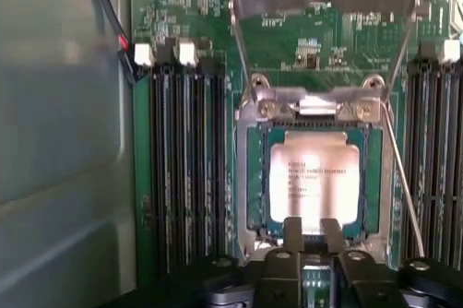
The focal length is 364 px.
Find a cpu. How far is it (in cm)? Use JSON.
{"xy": [314, 178], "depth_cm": 17.4}
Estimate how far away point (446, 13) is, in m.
0.17
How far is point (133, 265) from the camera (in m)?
0.19
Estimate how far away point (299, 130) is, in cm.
17.5
